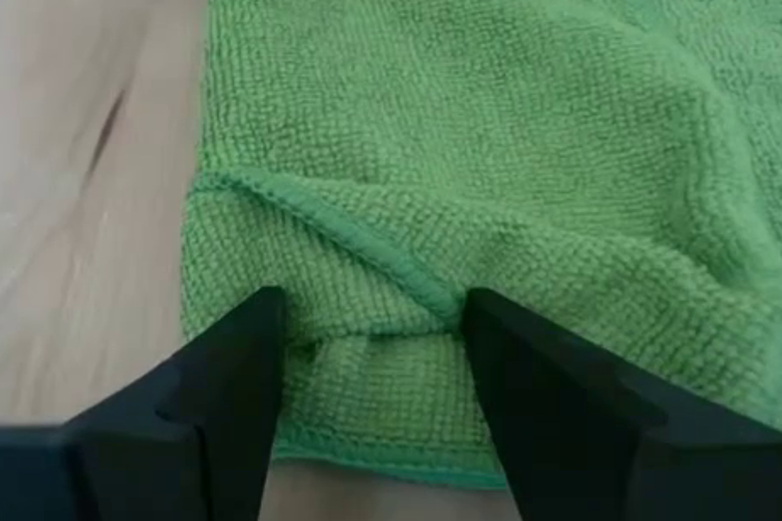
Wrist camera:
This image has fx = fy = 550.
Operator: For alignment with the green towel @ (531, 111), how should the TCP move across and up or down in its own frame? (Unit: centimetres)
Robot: 4.2 cm to the right, then 3.6 cm up
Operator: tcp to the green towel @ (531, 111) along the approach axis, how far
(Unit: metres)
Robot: 0.041 m
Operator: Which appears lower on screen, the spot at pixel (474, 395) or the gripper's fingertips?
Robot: the spot at pixel (474, 395)
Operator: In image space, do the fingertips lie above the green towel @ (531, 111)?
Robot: no
